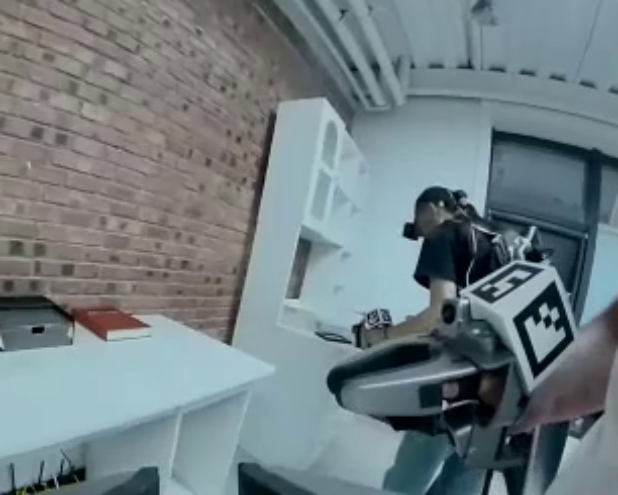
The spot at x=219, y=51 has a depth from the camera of 130.6 cm.
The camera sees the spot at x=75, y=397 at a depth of 39.3 cm.
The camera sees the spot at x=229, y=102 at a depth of 140.7 cm.
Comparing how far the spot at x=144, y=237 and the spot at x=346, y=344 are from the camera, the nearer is the spot at x=144, y=237.
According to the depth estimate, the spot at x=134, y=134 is 96.7 cm from the camera.
